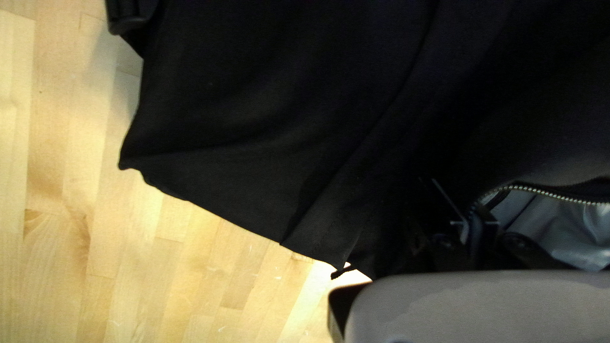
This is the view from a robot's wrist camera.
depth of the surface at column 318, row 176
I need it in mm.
Close to 217 millimeters.
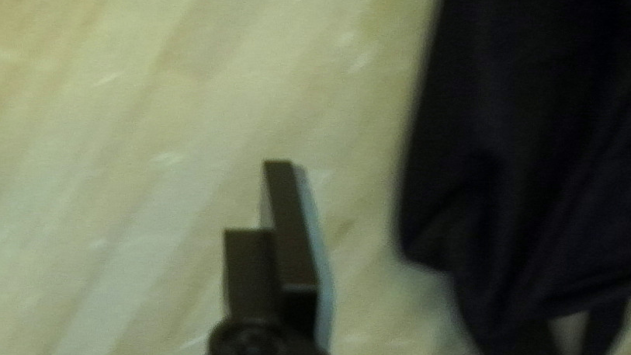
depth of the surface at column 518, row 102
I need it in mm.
Close to 351 millimeters.
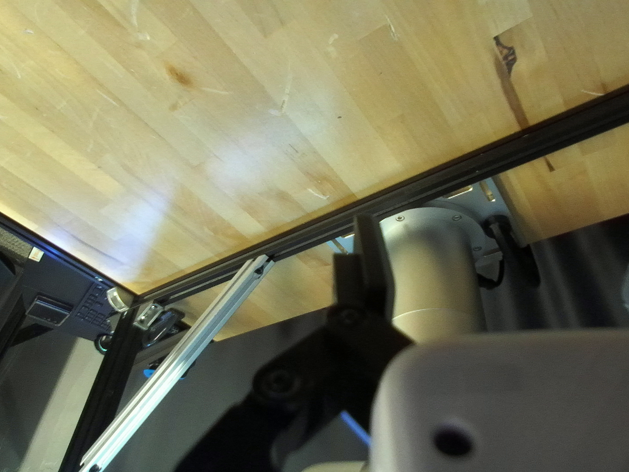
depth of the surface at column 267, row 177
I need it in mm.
Close to 450 millimeters.
